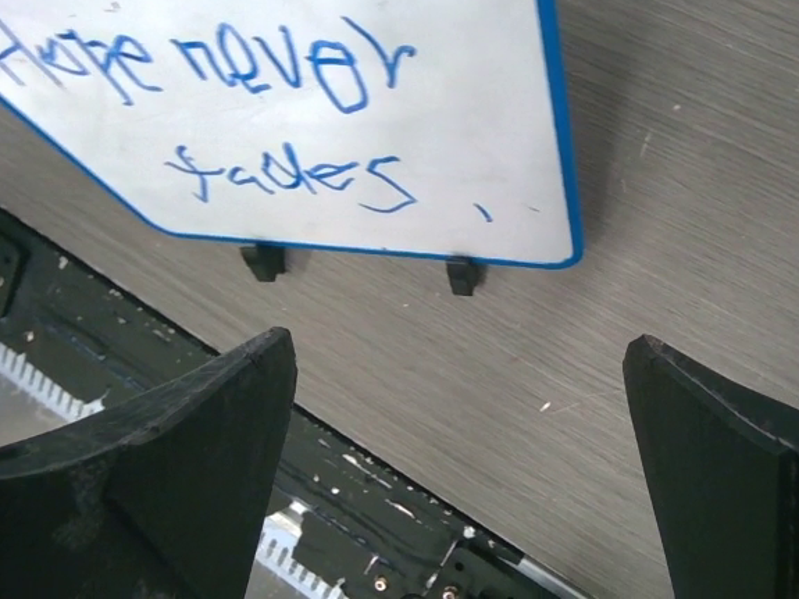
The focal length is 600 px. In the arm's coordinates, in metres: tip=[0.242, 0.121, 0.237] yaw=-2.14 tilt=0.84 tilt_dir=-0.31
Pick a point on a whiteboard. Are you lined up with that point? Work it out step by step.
Whiteboard: at (295, 84)
Going straight down, the gripper lands at: (567, 275)
Offset right in the picture ≈ -0.098 m
Offset up in the picture ≈ 0.090 m
Picture right, in the arm's axes = (cos(yaw), sin(yaw)) = (cos(-2.14), sin(-2.14)) = (-0.539, -0.842)
Picture up, in the arm's axes = (-sin(yaw), cos(yaw)) = (0.842, -0.539)
Move = offset right × picture right + offset up × picture up = -0.098 × (-0.539, -0.842) + 0.090 × (0.842, -0.539) = (0.129, 0.034) m
New position = tip + move = (0.242, 0.121) + (0.129, 0.034) = (0.371, 0.155) m
Distance to move = √(0.129² + 0.034²) = 0.133 m
Lined up (within 0.02 m)? 0.133 ≥ 0.02, so no
